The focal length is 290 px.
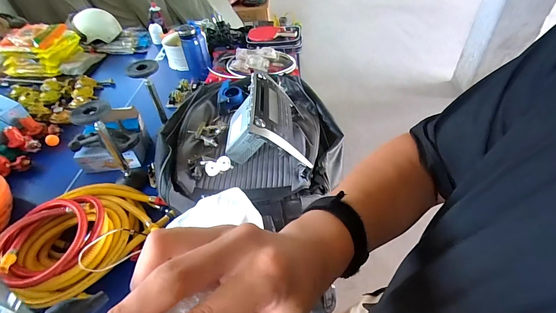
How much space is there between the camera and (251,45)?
146.5 centimetres

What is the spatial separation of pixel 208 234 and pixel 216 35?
1.468 metres

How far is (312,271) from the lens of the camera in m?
0.209

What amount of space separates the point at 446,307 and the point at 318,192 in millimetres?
552

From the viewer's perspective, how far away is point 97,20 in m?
1.613

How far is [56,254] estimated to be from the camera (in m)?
0.730

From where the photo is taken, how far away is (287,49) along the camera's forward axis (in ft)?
4.889

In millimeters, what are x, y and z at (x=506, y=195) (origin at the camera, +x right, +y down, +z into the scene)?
(172, 29, 222)

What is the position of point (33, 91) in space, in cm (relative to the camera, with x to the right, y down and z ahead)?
(-105.0, -28.0, 126.3)

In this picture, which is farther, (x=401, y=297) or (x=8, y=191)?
(x=8, y=191)

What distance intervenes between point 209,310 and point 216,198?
634mm

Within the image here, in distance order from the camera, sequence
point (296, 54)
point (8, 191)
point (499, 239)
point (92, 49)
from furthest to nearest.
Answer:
point (92, 49)
point (296, 54)
point (8, 191)
point (499, 239)

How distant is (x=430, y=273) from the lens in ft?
0.948

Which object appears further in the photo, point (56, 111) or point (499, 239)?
point (56, 111)

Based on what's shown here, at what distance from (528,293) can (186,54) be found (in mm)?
1340

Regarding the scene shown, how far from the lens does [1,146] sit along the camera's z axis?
1.023 m

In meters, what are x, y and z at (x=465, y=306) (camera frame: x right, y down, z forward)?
(0.149, 0.119, 0.234)

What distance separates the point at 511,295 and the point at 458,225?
0.244 ft

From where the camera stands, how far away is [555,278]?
176 mm

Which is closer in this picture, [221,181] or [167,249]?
[167,249]

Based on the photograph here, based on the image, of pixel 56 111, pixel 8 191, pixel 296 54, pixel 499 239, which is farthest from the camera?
pixel 296 54

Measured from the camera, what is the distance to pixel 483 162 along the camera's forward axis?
26.2 cm

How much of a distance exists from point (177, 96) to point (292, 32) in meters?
0.677
